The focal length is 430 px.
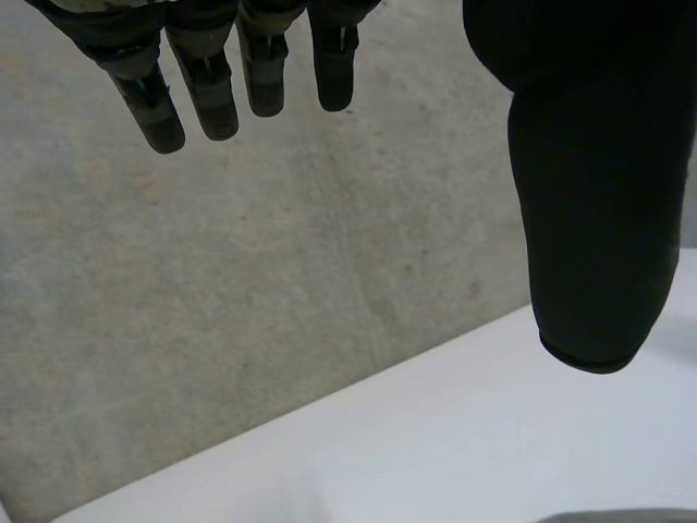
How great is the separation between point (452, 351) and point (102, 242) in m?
0.57

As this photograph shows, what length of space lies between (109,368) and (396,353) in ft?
1.47

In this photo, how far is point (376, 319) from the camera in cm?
72.7

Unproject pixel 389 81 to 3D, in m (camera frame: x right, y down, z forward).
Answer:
(0.065, -0.301, 0.696)

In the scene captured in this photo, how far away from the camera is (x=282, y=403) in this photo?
2.263ft

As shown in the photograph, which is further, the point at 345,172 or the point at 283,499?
the point at 345,172

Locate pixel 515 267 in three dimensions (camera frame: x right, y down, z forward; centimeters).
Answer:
(31.2, 0.4, 80.3)

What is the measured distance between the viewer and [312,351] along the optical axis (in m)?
0.70

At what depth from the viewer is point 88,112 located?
57.3 centimetres

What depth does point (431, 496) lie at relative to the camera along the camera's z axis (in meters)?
0.45

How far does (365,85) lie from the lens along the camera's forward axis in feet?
2.25

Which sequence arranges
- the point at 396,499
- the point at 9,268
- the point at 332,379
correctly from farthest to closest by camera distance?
the point at 332,379, the point at 9,268, the point at 396,499

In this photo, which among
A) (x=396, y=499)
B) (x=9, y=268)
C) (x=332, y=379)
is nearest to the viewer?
(x=396, y=499)

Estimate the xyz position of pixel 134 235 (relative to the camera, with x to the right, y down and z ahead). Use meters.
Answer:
(-0.305, -0.042, 0.603)

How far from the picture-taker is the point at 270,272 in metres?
0.67

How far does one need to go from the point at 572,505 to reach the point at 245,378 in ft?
1.52

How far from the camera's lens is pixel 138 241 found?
0.60 m

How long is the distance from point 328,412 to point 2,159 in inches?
22.20

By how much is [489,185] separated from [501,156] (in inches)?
2.33

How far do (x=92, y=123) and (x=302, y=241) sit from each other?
331 millimetres

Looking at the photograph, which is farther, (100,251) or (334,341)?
(334,341)

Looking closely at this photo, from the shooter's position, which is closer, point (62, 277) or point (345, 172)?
point (62, 277)

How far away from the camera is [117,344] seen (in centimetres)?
60.9
